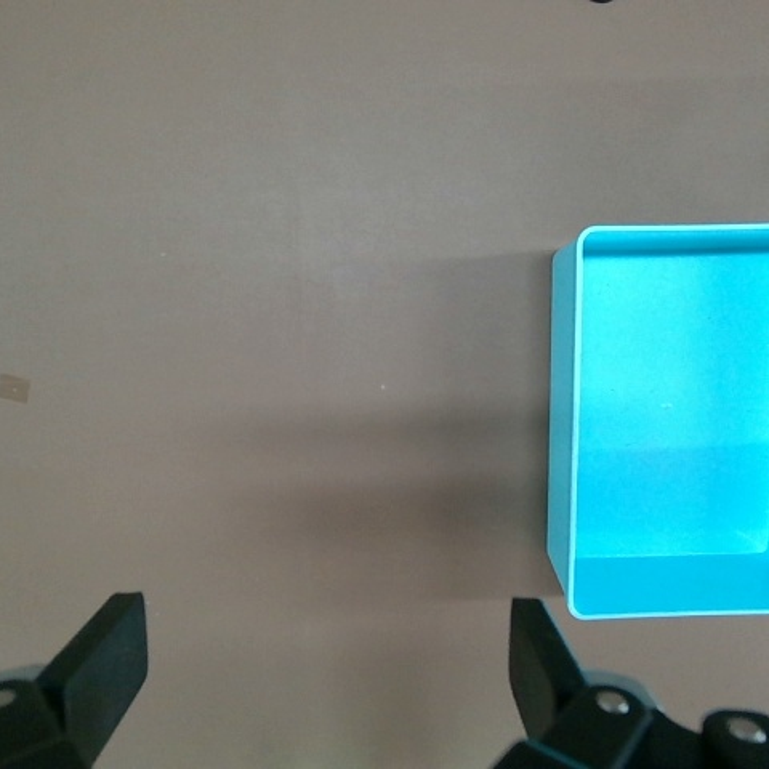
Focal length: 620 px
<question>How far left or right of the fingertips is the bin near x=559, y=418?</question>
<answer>My estimate is 178 millimeters right.</answer>
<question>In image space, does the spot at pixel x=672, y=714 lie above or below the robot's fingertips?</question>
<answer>The spot at pixel x=672, y=714 appears below the robot's fingertips in the photo.</answer>
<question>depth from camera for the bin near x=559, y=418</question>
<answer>The camera is 550 millimeters from the bin near x=559, y=418.</answer>
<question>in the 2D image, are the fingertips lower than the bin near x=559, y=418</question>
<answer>Yes.</answer>
